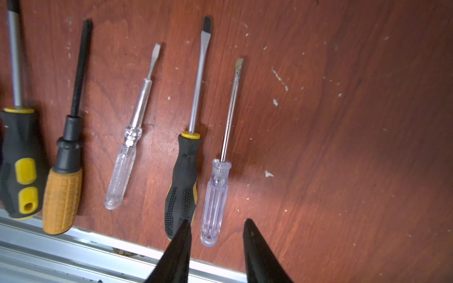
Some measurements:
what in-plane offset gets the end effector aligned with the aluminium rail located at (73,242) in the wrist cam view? 0.152 m left and 0.073 m down.
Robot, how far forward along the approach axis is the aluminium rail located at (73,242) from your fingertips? 0.038 m.
